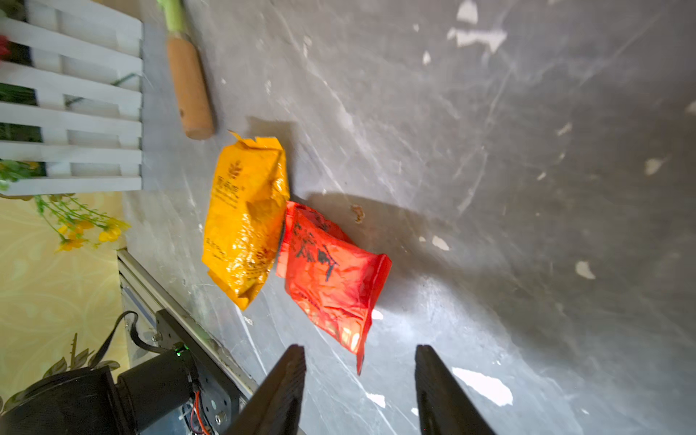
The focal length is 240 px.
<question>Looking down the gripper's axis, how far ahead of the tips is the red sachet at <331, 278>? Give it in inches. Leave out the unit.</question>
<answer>1.4</answer>
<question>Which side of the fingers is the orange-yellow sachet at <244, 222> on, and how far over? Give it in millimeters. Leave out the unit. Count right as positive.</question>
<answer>-73</answer>
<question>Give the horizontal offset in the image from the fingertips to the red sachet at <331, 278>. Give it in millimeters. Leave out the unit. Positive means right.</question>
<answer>-13</answer>
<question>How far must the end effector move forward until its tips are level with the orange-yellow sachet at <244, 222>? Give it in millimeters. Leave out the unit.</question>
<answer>77</answer>
